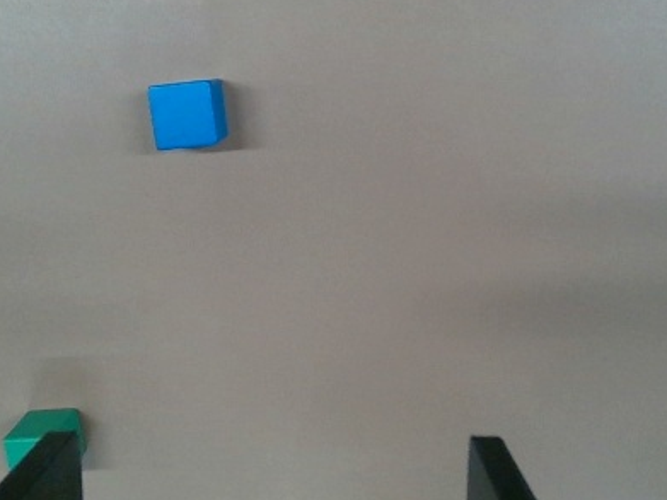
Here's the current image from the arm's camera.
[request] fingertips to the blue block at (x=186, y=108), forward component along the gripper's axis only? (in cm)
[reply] 35.2 cm
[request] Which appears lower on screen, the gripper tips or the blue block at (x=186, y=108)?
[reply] the gripper tips
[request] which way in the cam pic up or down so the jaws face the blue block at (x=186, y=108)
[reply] up
